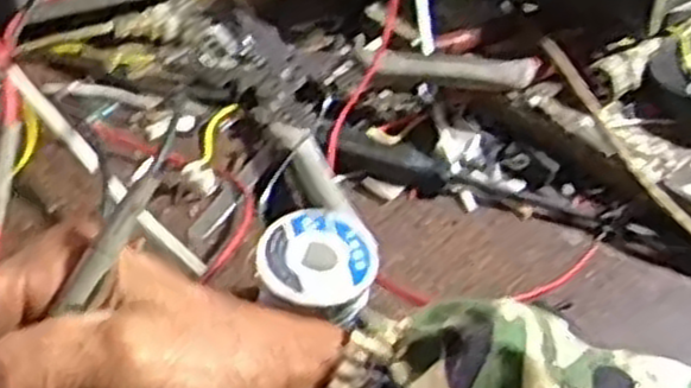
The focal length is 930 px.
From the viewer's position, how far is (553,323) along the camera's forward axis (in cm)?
36.8

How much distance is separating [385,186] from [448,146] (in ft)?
0.157

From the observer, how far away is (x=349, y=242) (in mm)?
413

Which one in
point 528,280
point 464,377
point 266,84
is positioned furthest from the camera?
point 266,84

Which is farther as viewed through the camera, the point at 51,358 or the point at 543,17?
the point at 543,17

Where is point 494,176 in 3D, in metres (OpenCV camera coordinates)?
(0.083, -0.010, 0.516)

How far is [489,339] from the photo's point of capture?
0.317 metres

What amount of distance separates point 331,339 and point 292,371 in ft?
0.067

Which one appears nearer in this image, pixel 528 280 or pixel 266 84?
pixel 528 280

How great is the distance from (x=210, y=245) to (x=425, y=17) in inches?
7.21

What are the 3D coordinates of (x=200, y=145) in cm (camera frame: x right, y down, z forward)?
(-8.0, -2.7, 51.1)

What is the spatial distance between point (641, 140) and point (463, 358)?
24.7cm

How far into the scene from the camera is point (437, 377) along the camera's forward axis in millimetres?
310

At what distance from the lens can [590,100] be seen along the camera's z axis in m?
0.507

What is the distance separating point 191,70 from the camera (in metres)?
0.550

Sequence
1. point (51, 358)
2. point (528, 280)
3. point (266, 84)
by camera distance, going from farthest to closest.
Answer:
point (266, 84) → point (528, 280) → point (51, 358)

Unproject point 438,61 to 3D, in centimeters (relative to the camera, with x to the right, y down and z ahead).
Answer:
(5.1, -7.3, 50.9)

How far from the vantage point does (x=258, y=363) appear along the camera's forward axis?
0.304 m

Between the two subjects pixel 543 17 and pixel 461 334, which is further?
pixel 543 17

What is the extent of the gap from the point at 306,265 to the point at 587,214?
0.182 m

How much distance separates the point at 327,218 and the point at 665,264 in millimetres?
194

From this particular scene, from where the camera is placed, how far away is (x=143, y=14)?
55.3cm

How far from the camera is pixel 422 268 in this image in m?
0.476
